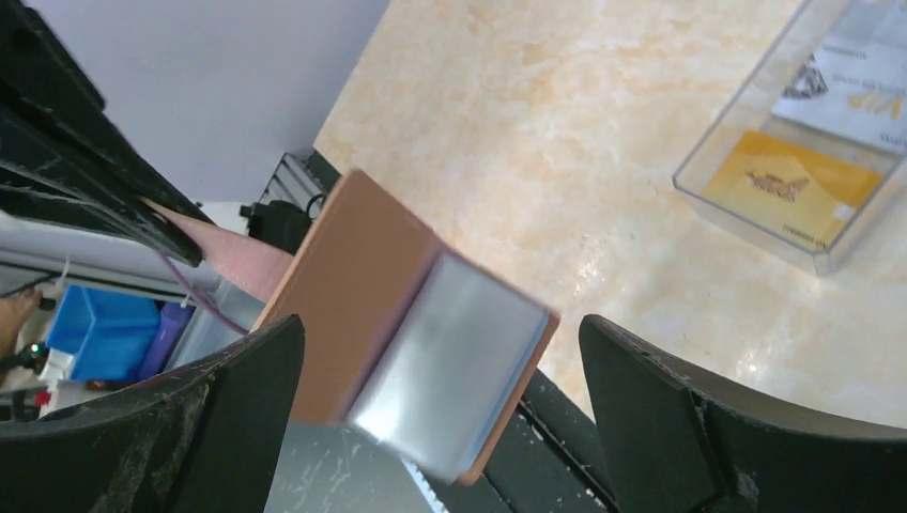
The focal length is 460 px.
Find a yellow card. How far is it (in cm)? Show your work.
Location: (792, 189)
Opposite edges: (770, 230), (810, 149)
Size in pixels = sqrt((810 - 770)^2 + (230 - 149)^2) = 90 px
Real size: about 5.5 cm
Distance = focal length * real size / size in pixels = 460 * 5.5 / 90 = 28.1 cm
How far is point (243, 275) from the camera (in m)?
0.177
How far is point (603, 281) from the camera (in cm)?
37.5
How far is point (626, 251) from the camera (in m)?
0.369
